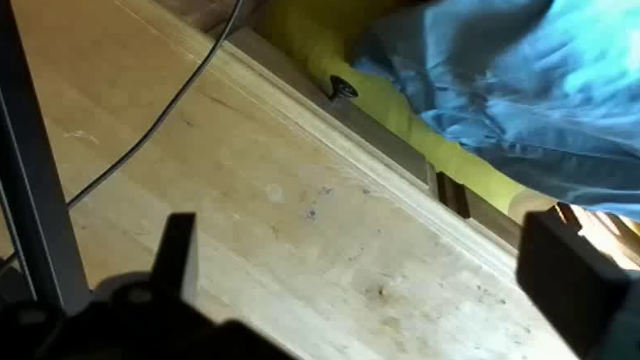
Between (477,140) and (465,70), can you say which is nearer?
(465,70)

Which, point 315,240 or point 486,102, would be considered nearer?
point 486,102

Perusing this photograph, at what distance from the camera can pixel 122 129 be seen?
505mm

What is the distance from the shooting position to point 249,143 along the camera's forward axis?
0.495m

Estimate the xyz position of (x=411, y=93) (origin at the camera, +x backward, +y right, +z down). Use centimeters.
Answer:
(-52.9, 7.8, -7.5)

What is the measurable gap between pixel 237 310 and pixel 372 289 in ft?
0.416

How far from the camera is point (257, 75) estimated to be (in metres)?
0.478

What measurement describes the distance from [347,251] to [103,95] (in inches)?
9.74

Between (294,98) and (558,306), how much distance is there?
1.181 feet

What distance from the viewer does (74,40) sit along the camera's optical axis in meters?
0.478

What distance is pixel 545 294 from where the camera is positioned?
0.155 metres

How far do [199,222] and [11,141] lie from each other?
285mm

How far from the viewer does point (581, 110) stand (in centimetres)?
41.2

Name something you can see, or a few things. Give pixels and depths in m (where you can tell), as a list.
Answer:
- thin cable (165, 116)
- black post (4, 108): 0.244 m

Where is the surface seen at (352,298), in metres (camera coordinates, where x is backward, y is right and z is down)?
(-0.538, 0.027, 0.103)

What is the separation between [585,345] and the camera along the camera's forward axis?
0.139 m

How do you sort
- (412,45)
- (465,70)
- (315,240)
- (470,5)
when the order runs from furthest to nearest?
(315,240) > (412,45) > (465,70) > (470,5)

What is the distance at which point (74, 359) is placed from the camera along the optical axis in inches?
4.19
